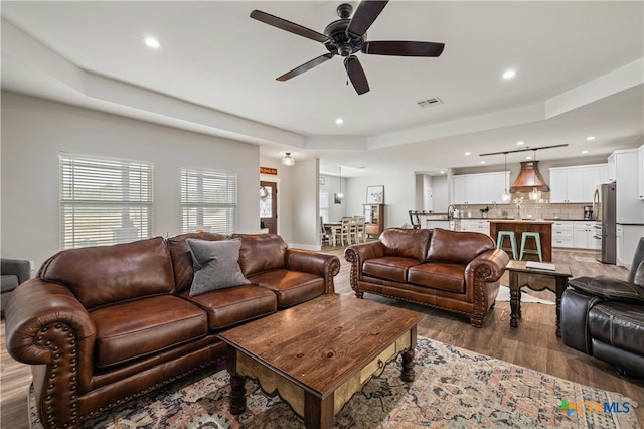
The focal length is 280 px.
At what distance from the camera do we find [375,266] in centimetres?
352

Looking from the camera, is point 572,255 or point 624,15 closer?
point 624,15

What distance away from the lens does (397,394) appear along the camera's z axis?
177cm

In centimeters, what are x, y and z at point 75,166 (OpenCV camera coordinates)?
(-340, -66, 381)

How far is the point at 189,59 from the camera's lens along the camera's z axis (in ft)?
10.0

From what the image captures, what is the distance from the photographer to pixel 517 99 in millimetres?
4121

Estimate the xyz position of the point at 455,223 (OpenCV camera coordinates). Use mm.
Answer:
(3982, 255, 8242)

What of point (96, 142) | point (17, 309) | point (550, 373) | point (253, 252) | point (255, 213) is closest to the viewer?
point (17, 309)

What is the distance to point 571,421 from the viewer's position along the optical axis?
5.04ft

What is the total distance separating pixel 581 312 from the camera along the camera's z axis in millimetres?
2062

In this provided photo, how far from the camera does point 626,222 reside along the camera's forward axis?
17.9 ft

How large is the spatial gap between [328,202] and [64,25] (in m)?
9.70

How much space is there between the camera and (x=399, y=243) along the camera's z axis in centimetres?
396

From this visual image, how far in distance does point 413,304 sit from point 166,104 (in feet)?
14.7

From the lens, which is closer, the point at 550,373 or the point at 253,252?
the point at 550,373

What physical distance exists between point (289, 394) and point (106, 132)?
181 inches

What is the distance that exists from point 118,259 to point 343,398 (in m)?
1.99

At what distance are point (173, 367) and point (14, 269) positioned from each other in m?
2.88

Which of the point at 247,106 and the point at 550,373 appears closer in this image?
the point at 550,373

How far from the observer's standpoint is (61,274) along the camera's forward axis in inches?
76.3

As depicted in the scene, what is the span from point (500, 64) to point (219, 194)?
4872mm

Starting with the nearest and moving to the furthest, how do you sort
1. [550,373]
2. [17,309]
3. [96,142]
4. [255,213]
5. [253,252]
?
[17,309]
[550,373]
[253,252]
[96,142]
[255,213]

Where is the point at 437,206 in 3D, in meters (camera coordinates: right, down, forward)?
(5.15, -0.34, 12.34)
